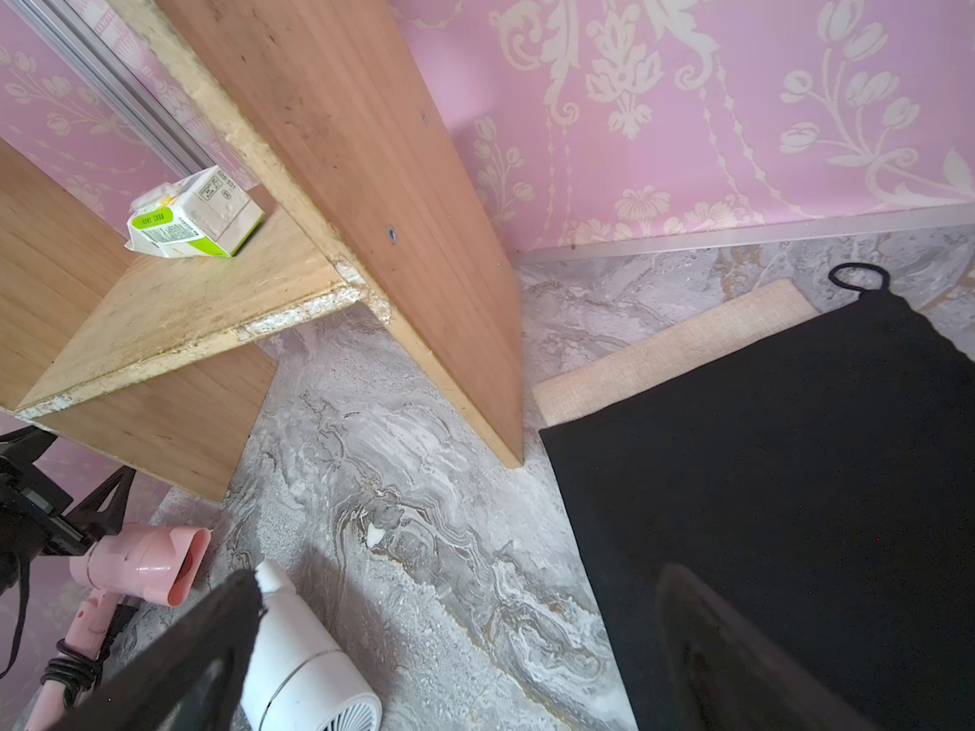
How far forward along the approach axis does the black cloth pouch at (824, 470) sit relative to the gripper's fingertips? 12.1 centimetres or so.
To center the gripper on the black cloth pouch at (824, 470), go left or right? Right, no doubt.
